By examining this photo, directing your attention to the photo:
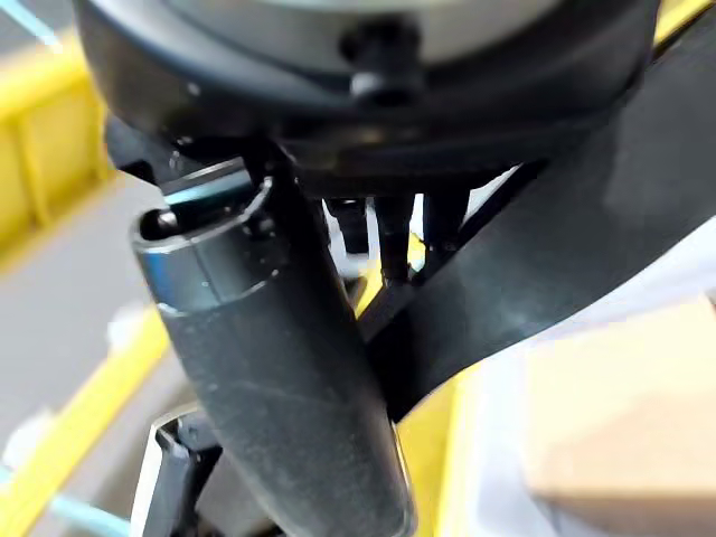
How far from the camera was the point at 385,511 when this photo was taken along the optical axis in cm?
9.3

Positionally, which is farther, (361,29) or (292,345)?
(292,345)

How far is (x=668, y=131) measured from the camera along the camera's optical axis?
3.11 inches

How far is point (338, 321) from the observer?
0.07m

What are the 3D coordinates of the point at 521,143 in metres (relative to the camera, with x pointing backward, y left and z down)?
(-0.056, -0.027, -0.022)

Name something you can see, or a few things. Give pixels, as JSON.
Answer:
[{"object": "dark strip", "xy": [559, 257]}]

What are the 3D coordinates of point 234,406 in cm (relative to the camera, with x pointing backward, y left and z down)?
(-6.5, 2.4, 2.5)

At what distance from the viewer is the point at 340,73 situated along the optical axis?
0.04m

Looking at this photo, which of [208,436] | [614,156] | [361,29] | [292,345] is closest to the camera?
[361,29]

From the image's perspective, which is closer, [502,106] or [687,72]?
[502,106]

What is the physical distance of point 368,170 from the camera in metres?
0.06

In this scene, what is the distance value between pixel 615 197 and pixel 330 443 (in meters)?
0.09

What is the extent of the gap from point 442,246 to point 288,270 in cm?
7.0

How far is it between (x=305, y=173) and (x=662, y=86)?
0.09 metres

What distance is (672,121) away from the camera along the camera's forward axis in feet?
0.26

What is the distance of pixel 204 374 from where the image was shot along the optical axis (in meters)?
0.06

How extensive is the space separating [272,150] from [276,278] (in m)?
0.02

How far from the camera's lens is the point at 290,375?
2.48 inches
